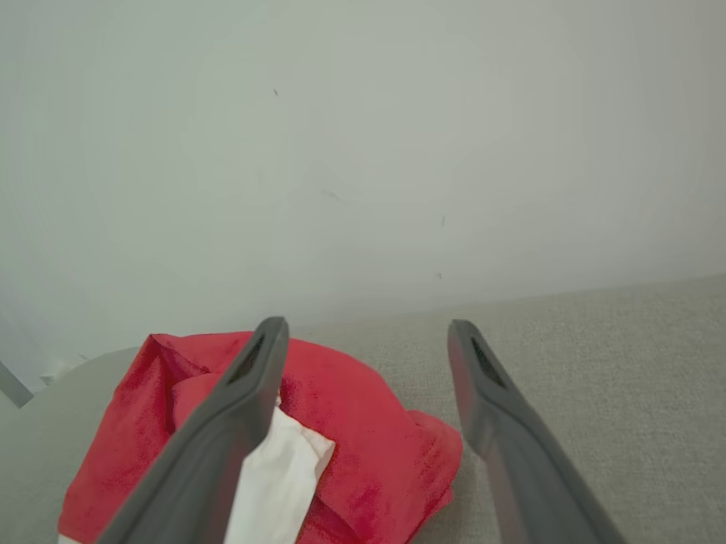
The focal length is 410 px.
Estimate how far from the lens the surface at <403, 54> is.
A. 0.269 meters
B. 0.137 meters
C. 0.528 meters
C
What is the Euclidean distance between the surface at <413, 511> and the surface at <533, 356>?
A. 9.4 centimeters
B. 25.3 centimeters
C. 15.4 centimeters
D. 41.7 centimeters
C
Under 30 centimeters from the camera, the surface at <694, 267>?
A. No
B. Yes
A
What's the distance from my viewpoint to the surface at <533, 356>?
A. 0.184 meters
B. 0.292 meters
B
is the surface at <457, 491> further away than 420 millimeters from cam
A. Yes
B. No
B
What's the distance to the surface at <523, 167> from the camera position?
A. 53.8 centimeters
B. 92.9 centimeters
A
